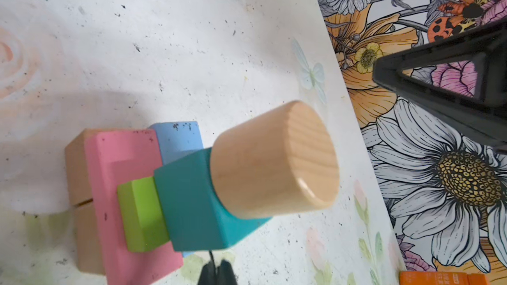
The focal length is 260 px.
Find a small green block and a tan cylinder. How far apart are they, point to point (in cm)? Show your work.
Small green block: pixel (142, 215), depth ≈ 9.6 cm
Tan cylinder: pixel (274, 160), depth ≈ 6.7 cm
Gap across the image ≈ 4.7 cm
Depth gap = 9.6 - 6.7 = 2.9 cm
Straight-line distance = sqrt(gap across the image^2 + depth gap^2) = sqrt(4.7^2 + 2.9^2) = 5.5 cm
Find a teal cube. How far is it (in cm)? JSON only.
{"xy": [197, 213], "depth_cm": 8.7}
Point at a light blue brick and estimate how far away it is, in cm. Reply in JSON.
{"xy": [181, 139], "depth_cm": 13.6}
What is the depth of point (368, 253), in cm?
38.0
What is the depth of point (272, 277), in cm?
22.3
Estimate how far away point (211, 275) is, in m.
0.085
